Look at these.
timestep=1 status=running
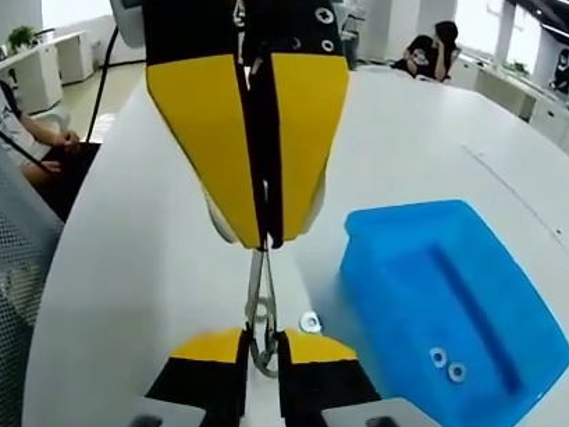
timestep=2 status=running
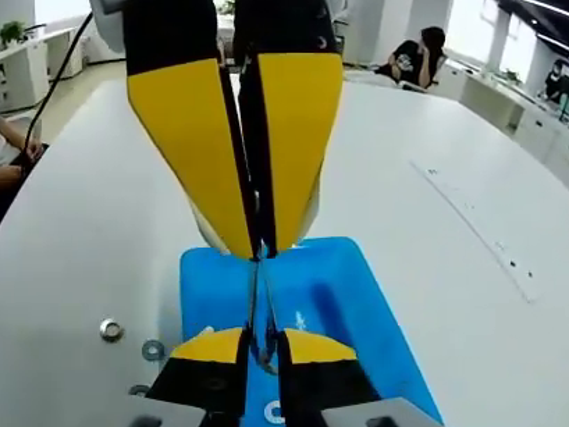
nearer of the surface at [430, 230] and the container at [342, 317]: the container at [342, 317]
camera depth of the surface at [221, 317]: 20.1 centimetres
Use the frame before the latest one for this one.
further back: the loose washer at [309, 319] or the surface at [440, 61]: the surface at [440, 61]
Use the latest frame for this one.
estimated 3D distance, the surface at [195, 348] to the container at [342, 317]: 14.4 centimetres
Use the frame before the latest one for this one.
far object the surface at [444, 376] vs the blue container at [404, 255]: the blue container at [404, 255]
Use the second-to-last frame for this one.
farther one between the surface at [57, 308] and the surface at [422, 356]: the surface at [57, 308]
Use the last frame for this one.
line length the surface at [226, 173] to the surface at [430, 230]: 31.4 centimetres
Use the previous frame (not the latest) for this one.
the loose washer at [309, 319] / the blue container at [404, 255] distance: 10.2 centimetres
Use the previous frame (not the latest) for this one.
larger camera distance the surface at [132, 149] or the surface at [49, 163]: the surface at [49, 163]
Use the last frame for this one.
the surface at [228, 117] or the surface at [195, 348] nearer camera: the surface at [228, 117]
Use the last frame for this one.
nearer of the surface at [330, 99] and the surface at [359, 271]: the surface at [330, 99]
